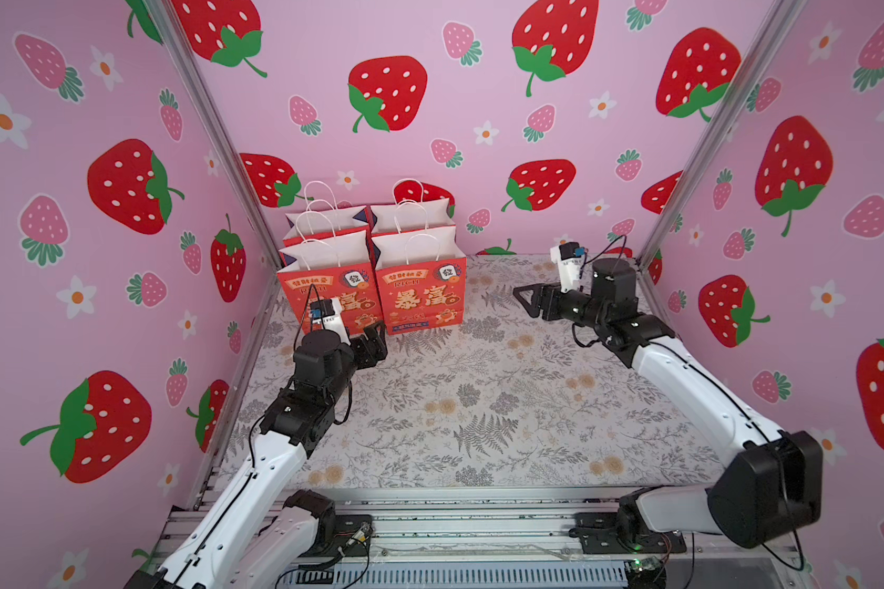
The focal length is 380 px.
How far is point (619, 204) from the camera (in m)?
1.120
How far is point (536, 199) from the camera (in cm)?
110.9
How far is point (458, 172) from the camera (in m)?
1.038
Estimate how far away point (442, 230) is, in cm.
94.1
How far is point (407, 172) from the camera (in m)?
1.040
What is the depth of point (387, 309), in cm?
96.8
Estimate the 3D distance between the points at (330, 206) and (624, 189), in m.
0.801
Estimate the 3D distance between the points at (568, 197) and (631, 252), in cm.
34.1
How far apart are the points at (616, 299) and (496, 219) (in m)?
0.608
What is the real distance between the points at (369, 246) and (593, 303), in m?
0.507
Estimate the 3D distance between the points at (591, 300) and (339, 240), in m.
0.587
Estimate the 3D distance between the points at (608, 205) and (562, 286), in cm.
54.6
